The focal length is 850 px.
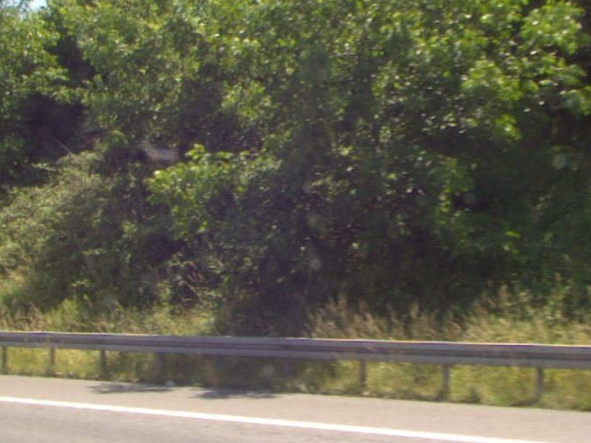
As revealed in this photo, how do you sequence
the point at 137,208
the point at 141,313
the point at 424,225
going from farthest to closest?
the point at 137,208 → the point at 141,313 → the point at 424,225

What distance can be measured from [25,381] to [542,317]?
9.03 meters

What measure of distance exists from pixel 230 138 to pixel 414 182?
665cm

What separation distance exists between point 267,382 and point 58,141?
19.6 metres

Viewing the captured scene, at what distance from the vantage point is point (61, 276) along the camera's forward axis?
71.8ft

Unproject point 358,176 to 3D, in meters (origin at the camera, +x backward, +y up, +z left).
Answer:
(-15.81, 0.78, -1.14)

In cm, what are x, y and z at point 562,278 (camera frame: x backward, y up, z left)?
(-1618, -104, -494)

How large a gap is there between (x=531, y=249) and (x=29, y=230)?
14.2 m

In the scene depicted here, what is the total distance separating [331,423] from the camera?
9.91 metres

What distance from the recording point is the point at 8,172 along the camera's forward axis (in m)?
27.7

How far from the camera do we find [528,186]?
782 inches

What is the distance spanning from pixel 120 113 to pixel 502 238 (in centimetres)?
1116

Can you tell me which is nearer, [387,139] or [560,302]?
[560,302]

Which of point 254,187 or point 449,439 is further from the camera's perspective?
point 254,187

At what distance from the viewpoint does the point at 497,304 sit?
54.0 ft

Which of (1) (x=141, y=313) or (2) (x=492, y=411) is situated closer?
(2) (x=492, y=411)

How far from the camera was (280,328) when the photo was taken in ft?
56.4

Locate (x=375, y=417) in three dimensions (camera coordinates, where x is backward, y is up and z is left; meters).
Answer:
(-10.40, -2.32, -0.97)

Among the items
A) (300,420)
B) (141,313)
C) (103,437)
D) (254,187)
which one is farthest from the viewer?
(141,313)

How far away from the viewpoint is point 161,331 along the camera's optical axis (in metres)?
18.5

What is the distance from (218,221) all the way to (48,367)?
4.34 m

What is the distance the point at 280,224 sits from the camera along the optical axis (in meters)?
16.6

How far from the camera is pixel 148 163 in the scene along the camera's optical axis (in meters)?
25.4
